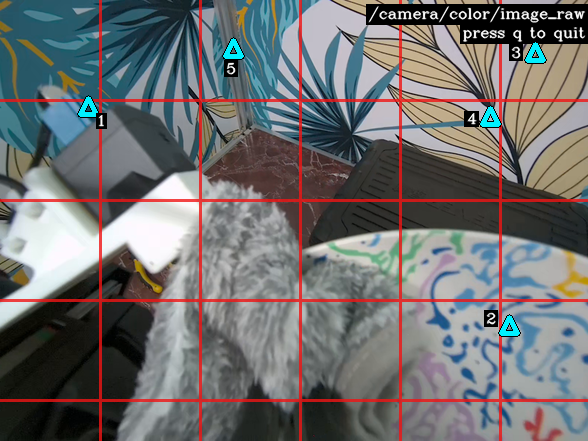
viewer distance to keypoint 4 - 410 mm
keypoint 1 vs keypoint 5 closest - Keypoint 1
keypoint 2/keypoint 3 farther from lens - Keypoint 3
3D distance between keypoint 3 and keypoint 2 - 425 mm
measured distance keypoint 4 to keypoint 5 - 534 mm
